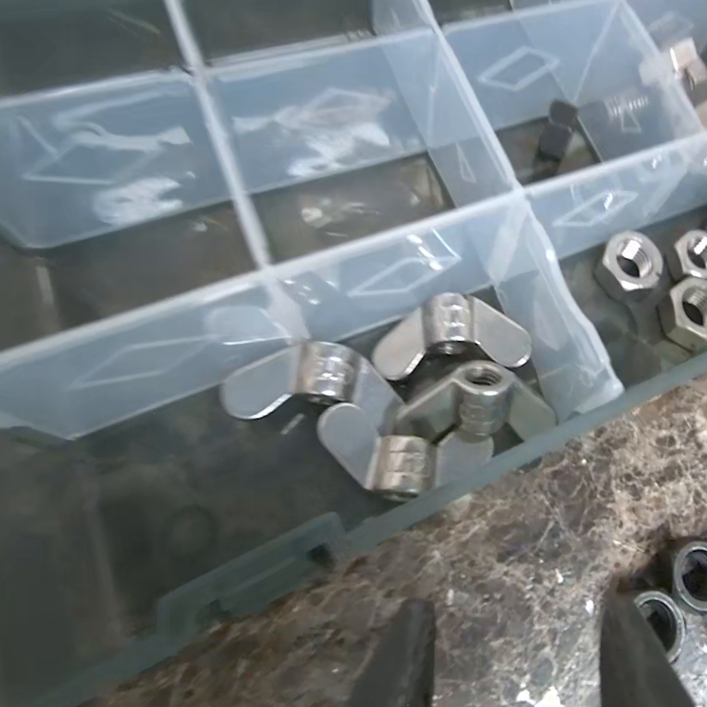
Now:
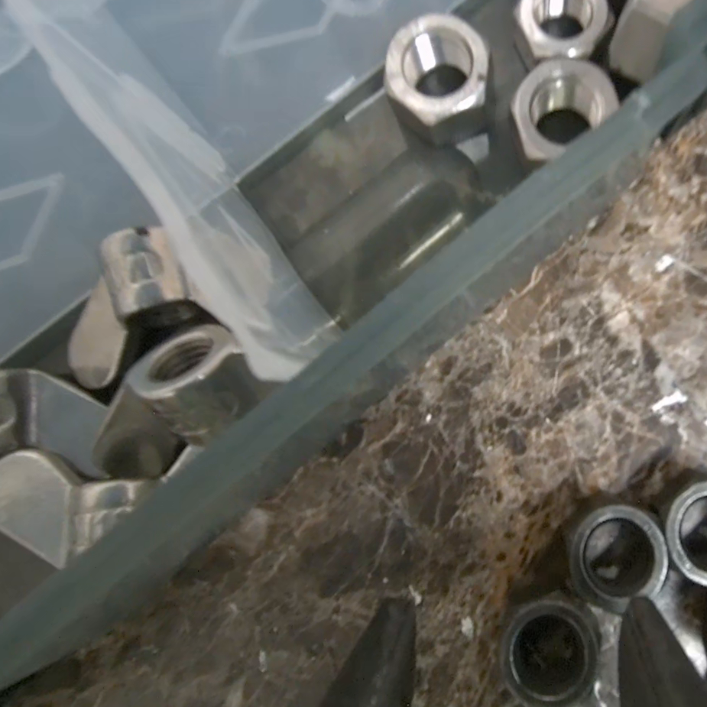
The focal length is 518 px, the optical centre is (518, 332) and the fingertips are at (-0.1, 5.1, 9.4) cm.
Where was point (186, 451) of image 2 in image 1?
[451, 435]
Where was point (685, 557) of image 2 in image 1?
out of view
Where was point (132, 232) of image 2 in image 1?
[458, 295]
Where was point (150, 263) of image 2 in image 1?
[461, 314]
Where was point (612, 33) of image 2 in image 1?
out of view
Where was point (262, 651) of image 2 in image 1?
[451, 589]
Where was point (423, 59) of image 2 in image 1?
[624, 253]
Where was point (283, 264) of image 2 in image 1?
[525, 338]
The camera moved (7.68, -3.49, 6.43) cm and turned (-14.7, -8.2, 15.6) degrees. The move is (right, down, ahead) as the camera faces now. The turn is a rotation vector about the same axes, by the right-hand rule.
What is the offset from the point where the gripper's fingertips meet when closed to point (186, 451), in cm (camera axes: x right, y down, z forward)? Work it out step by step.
Match in image 1: (451, 435)
Lens distortion: small
Without the rotation = (451, 435) rotated by (14.7, 8.2, -15.6) degrees = (537, 306)
Parallax in x = 537 - 186 = 351 px
Pixels from centre = 537 - 518 = 19 px
Depth = (focal length * move right - pixels from centre * move ahead) / parallax = (518 * 7.68 - 19 * 6.43) / 351 = (3978.24 - 122.17) / 351 = 3856.07 / 351 = 11.0 cm
Right of the camera = (x - centre x) * depth / focal length = (186 - 518) * 11.0 / 518 = -7.1 cm
Down from the camera = (y - centre y) * depth / focal length = (451 - 332) * 11.0 / 518 = 2.5 cm
Offset = (right, down, depth) - fingertips = (-7.1, 2.5, 11.0) - (-0.1, 5.1, 9.4) = (-7.0, -2.6, 1.6) cm
Between the fingers? no
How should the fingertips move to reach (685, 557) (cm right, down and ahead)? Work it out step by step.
Match in image 1: out of view, so can't triangulate
Estimated depth ≈ 10.8 cm
Right of the camera ≈ 3.5 cm
Down from the camera ≈ 4.4 cm
Offset = (right, down, depth) - fingertips = (3.5, 4.4, 10.8) - (-0.1, 5.1, 9.4) = (3.6, -0.7, 1.4) cm
Between the fingers? no
